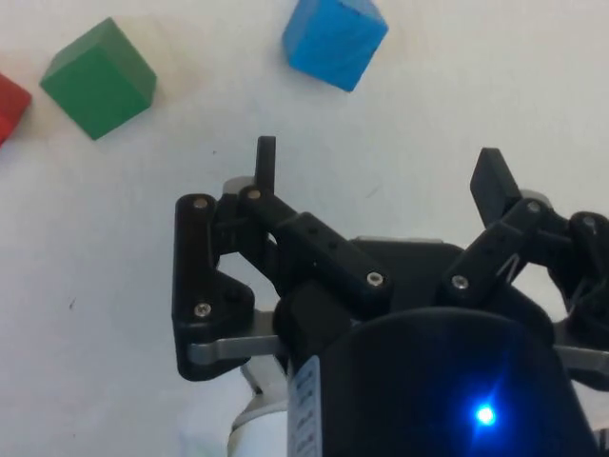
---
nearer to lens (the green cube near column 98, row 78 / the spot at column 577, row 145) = the green cube near column 98, row 78
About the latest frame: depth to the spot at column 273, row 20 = 16.0 in
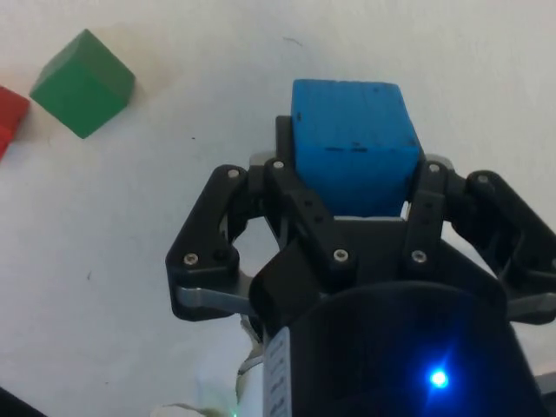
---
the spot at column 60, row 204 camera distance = 20.2 in
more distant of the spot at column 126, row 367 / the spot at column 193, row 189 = the spot at column 126, row 367
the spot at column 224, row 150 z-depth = 19.2 in
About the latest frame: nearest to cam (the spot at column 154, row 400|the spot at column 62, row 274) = the spot at column 62, row 274
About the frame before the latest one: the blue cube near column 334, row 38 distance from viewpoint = 14.4 in
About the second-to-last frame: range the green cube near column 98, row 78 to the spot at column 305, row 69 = 5.2 in
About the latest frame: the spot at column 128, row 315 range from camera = 24.8 in
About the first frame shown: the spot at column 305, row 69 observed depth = 14.8 in
